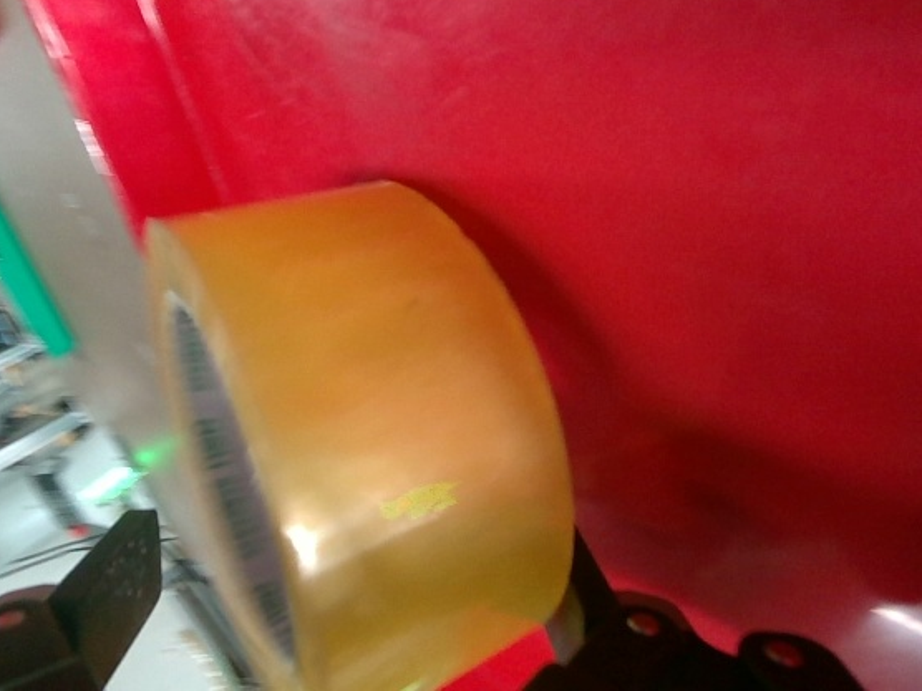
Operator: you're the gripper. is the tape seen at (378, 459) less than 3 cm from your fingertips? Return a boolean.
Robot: false
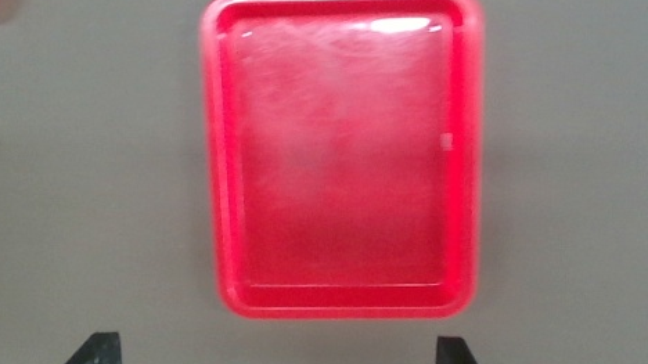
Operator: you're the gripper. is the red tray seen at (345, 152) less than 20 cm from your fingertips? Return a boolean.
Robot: false
